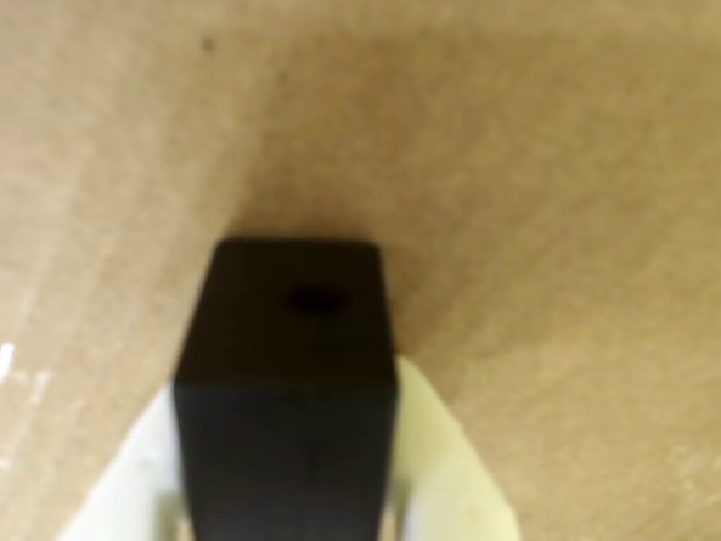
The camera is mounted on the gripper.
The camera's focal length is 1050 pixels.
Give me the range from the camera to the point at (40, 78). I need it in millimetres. 94
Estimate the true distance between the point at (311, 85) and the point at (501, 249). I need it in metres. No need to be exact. 0.03
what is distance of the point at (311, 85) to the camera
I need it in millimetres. 95
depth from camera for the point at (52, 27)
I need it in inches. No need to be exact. 4
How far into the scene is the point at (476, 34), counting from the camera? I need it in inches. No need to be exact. 4
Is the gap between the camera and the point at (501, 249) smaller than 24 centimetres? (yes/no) yes
